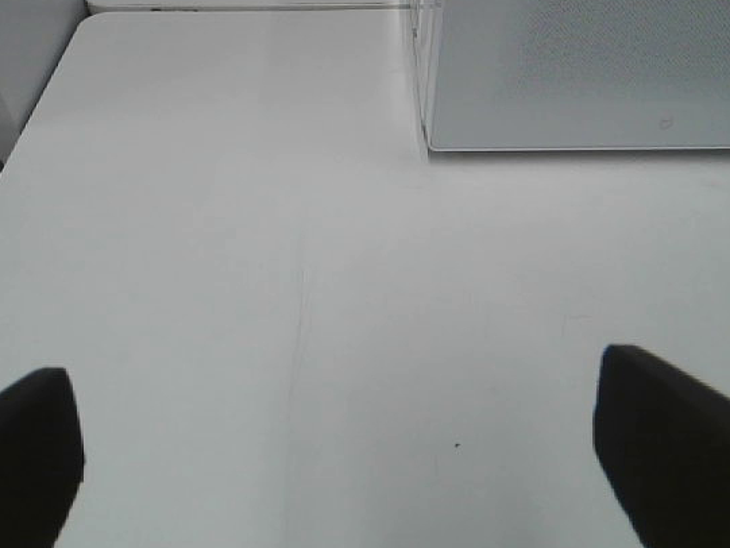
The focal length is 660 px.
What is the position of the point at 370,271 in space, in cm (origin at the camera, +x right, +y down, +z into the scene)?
(0.4, -0.2, 47.7)

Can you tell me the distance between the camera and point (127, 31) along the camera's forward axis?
0.677m

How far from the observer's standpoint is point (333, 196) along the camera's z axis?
1.720 feet

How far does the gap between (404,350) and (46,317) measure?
9.60 inches

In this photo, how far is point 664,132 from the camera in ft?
1.719

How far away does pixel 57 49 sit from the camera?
0.646m

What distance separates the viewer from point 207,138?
0.570 m

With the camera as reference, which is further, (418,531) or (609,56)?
(609,56)

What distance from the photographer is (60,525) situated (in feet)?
0.375

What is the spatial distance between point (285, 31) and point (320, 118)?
0.148 m

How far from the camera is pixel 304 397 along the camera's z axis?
16.33 inches

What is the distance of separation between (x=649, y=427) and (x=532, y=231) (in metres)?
0.405

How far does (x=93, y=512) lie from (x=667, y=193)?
45.4cm

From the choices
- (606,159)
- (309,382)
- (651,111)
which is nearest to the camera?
(309,382)

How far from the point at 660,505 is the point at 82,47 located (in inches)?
27.37

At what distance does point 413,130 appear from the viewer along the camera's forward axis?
574 mm

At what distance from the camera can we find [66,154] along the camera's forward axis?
0.557m

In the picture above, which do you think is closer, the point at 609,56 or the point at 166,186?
the point at 609,56

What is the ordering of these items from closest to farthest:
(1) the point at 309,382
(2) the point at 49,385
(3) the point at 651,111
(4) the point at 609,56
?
(2) the point at 49,385, (1) the point at 309,382, (4) the point at 609,56, (3) the point at 651,111

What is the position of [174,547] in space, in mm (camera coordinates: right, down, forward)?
(-101, 144, 360)

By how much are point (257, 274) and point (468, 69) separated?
209 mm

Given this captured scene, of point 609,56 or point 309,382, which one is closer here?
point 309,382

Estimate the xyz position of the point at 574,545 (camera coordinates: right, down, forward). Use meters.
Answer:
(0.108, 0.141, 0.361)
